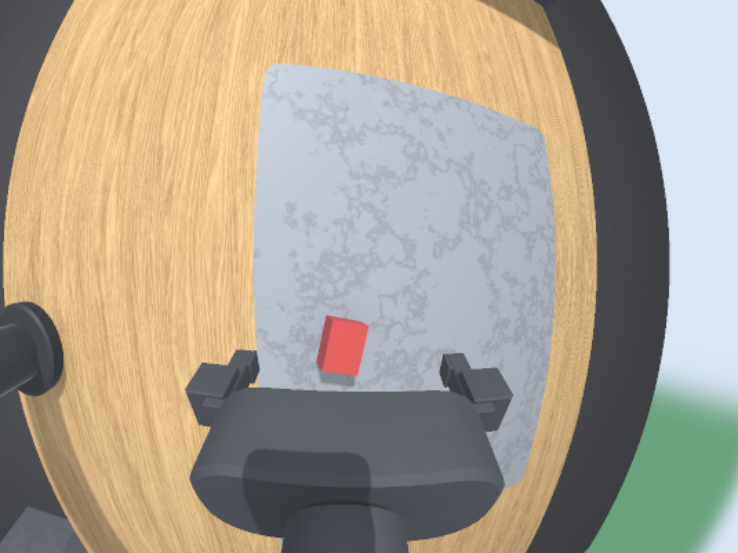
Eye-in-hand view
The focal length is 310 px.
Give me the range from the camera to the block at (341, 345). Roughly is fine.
about 9 inches

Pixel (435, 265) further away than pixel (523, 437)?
no

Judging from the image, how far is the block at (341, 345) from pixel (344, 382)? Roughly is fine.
about 2 inches

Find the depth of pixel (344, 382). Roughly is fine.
about 11 inches

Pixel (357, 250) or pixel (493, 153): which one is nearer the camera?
pixel (357, 250)

